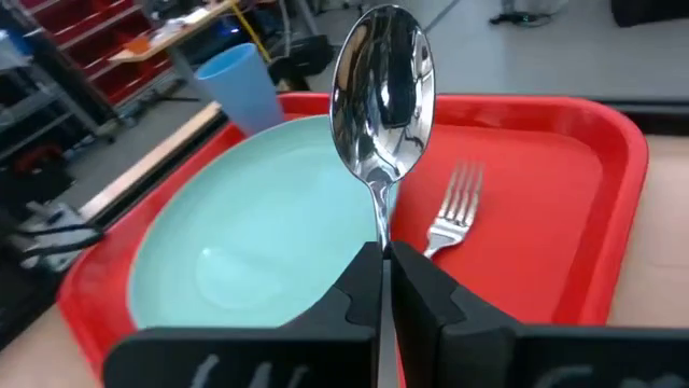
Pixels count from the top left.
In the actual world, the bowl seen at (253, 232) is how far from the spoon seen at (383, 92)? 236 mm.
Find the depth of the surface at (151, 70). 3331 mm.
What depth does the camera see the bowl seen at (253, 232) at? 317 mm.
